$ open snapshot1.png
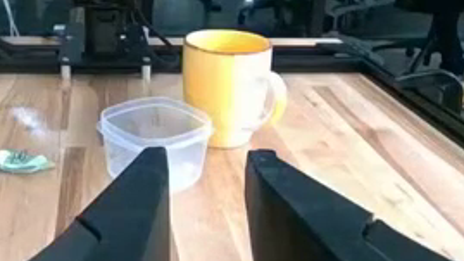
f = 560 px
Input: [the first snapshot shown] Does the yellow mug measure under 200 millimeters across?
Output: Yes.
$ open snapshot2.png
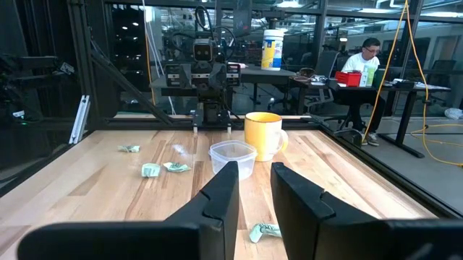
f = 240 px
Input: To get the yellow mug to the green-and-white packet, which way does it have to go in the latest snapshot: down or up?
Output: Down.
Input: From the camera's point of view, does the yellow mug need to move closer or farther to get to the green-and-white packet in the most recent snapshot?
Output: Closer.
